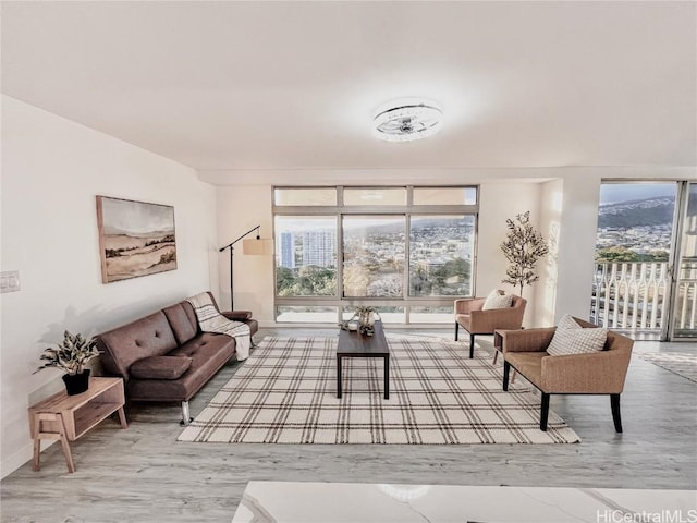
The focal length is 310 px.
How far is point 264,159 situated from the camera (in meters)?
4.02

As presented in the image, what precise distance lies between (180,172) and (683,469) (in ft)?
18.9

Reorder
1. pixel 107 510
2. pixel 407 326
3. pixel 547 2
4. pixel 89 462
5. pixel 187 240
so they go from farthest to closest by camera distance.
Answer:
pixel 407 326 > pixel 187 240 > pixel 89 462 > pixel 107 510 > pixel 547 2

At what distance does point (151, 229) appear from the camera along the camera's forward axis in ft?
11.8

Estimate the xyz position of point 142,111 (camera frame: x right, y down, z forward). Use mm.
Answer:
(-1710, -1241, 2539)

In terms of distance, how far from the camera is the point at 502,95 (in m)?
2.37

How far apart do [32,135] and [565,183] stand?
5.83m

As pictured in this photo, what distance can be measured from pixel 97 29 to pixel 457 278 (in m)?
5.20

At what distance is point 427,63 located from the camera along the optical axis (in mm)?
1952

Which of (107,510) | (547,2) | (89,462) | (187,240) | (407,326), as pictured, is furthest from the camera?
(407,326)

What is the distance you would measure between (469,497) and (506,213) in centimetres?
508

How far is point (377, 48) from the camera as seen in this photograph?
5.92ft

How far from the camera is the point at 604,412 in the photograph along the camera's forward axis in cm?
277

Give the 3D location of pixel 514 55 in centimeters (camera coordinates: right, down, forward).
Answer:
(102, -126, 188)

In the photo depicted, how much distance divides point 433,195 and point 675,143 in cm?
287

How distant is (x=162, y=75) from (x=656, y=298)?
22.4 feet

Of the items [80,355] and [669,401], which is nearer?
[80,355]

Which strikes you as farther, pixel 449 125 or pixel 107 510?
pixel 449 125

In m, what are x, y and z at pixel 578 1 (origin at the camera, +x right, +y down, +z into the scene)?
(1.12, -1.26, 1.49)

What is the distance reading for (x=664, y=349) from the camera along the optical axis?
14.3 ft

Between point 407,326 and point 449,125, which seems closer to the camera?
point 449,125

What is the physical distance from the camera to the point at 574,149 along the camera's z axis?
11.9 ft

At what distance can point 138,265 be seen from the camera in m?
3.38
